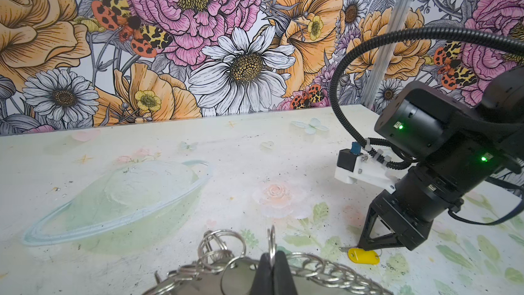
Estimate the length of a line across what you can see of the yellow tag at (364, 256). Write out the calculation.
True span ≈ 5.0 cm
Opposite edges: (347, 254), (379, 259)
Span in the image = √((379 − 347)² + (259 − 254)²) = 32 px
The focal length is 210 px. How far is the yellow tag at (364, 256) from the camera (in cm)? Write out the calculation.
Depth = focal length × true span / span in the image = 210 × 5.0 / 32 = 32.8 cm
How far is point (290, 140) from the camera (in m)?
0.580
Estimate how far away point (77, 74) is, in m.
0.482
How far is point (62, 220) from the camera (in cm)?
31.3
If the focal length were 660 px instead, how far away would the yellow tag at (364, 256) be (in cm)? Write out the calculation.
Depth = focal length × true span / span in the image = 660 × 5.0 / 32 = 103.1 cm
